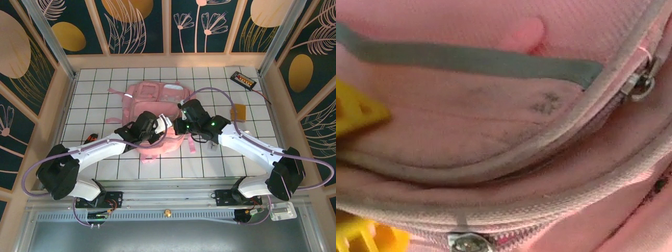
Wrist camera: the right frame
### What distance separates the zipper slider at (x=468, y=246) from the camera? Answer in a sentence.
The distance from the camera to the zipper slider at (x=468, y=246) is 0.114 m.

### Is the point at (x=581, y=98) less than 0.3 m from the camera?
Yes.

